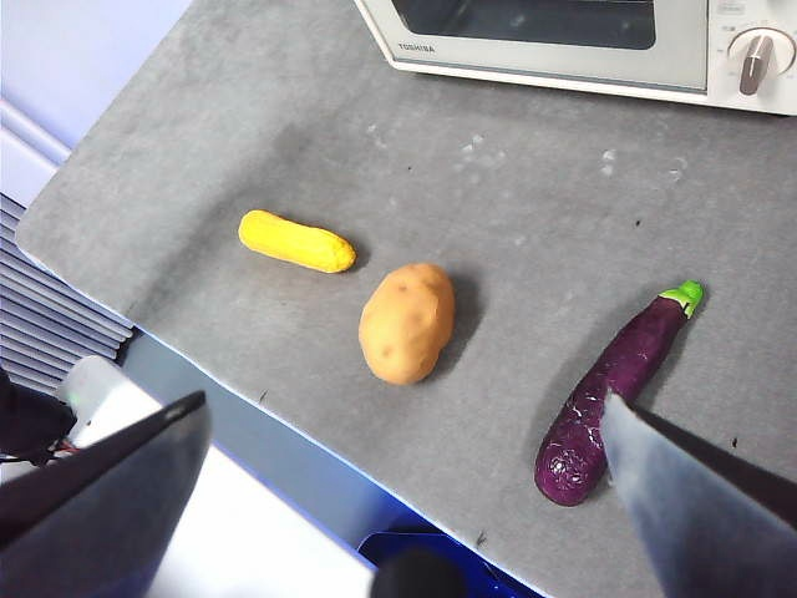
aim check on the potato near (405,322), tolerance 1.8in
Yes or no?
No.
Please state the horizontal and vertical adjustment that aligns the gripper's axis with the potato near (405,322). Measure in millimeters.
Move 2mm left and 84mm down.
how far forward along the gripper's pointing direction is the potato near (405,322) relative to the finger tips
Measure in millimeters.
Roughly 239mm ahead of the tips.
